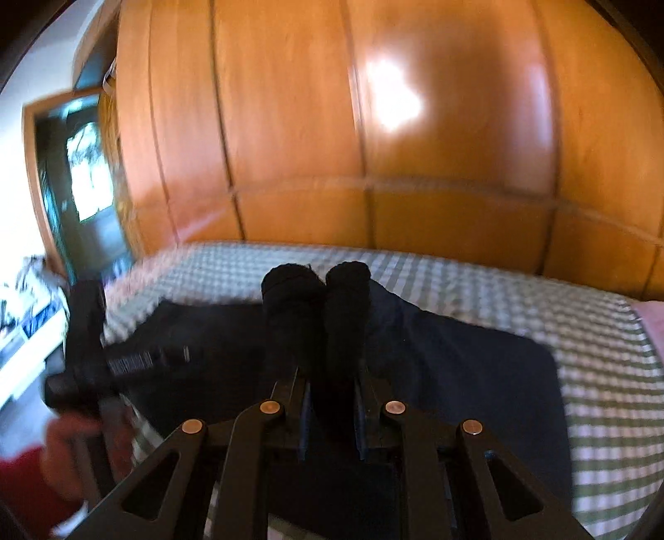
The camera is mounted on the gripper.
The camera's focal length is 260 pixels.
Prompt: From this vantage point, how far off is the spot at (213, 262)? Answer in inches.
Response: 23.1 inches.

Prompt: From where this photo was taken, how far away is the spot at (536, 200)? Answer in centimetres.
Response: 32.6 centimetres.

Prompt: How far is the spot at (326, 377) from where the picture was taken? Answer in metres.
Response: 0.100 metres.

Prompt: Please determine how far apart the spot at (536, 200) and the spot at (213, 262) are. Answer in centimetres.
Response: 72.4 centimetres.

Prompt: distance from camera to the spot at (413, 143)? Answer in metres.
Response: 0.381 metres.

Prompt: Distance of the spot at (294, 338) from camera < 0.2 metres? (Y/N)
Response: Y.

